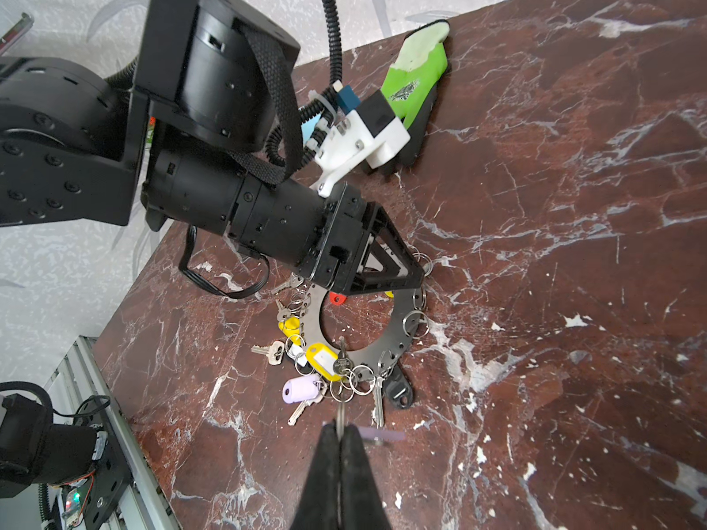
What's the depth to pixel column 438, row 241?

About 30.3 cm

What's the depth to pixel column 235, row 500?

About 27.9 cm

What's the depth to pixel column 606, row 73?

About 30.0 cm

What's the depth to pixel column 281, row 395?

About 30.8 cm

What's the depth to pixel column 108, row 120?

About 14.2 cm

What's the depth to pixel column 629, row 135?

About 26.4 cm

